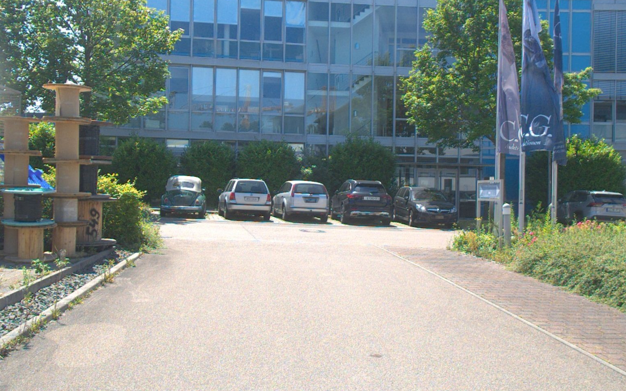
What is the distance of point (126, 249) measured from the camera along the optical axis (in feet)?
42.4

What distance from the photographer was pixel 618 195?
25.8 meters

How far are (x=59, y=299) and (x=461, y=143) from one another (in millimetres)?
24613

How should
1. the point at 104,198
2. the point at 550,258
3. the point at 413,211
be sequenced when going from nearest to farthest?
1. the point at 550,258
2. the point at 104,198
3. the point at 413,211

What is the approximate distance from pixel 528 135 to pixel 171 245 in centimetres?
818

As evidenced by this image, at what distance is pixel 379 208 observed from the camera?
24732mm

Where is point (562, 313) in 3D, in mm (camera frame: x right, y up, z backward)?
(3045, -1372, -8088)

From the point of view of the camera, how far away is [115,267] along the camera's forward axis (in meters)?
10.6

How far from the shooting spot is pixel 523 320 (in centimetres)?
754

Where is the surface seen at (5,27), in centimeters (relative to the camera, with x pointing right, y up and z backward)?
(-1031, 535, -2168)

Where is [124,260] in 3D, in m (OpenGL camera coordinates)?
(-3.30, -1.09, -11.43)

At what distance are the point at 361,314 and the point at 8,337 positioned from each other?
3766mm

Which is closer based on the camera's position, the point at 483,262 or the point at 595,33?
the point at 483,262

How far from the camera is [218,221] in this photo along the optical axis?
75.0ft

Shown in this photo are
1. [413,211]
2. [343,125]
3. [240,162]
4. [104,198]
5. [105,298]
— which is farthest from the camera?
[343,125]

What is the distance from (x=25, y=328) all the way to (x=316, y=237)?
41.6 feet

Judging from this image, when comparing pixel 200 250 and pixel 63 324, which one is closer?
pixel 63 324

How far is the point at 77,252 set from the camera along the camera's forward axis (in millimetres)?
11425

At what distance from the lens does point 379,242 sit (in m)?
18.3

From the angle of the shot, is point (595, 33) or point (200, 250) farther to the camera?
point (595, 33)

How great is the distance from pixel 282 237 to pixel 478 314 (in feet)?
34.8

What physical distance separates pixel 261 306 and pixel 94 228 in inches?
210

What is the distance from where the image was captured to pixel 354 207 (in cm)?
2453
